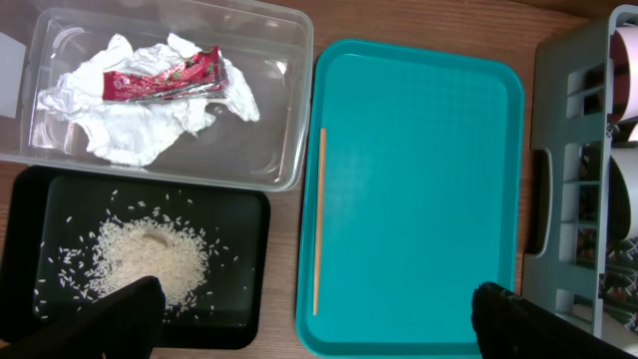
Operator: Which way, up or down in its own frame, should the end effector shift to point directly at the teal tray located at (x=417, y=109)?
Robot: down
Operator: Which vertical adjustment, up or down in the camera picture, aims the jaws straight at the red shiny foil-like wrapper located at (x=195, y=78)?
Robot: up
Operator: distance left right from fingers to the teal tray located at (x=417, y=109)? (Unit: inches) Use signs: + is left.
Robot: -5.3
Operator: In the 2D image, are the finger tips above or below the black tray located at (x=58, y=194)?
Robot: below
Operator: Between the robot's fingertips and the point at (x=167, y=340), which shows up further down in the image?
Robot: the point at (x=167, y=340)
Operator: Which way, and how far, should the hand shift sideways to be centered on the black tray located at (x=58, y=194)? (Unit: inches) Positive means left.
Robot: 12.2
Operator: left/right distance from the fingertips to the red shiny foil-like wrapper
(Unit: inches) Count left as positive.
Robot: 5.5
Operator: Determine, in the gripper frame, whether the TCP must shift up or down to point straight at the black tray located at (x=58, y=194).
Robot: down
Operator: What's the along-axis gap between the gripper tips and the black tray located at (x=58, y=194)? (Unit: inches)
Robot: 10.2
